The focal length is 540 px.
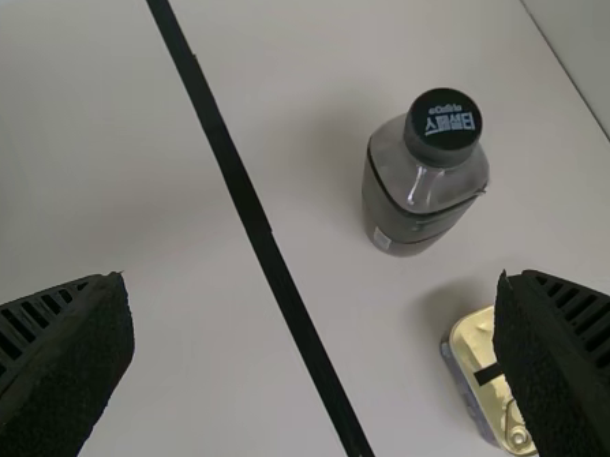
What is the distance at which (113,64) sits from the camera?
485mm

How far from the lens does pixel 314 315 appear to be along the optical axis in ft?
1.353

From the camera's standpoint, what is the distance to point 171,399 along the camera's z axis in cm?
39.6

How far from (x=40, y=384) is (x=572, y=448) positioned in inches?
3.13

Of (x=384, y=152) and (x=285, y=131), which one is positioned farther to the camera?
(x=285, y=131)

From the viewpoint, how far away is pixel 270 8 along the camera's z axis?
50.0 cm

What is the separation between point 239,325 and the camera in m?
0.412

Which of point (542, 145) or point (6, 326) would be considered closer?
point (6, 326)

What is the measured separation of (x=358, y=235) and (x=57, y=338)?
1.148 feet

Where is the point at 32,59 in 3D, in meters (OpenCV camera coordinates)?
(-0.235, -0.146, 0.488)

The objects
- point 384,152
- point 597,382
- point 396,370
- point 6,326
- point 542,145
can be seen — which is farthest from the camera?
point 542,145

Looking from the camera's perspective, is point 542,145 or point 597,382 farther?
point 542,145

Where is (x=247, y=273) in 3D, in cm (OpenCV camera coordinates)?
(-4.4, 3.5, 42.4)

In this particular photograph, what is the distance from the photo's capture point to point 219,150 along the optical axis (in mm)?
457

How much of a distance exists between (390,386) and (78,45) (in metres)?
0.394

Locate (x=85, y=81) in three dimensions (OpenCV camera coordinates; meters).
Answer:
(-0.187, -0.126, 0.481)

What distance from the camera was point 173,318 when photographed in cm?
41.4

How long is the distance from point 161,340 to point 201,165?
0.144 m

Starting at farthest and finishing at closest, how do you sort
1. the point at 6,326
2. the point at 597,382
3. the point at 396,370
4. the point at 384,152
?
the point at 396,370, the point at 384,152, the point at 6,326, the point at 597,382

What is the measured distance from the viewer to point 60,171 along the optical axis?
1.493ft

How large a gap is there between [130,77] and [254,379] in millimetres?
280

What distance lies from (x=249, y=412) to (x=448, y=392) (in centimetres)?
14.9

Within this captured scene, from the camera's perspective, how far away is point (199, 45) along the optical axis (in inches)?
19.26
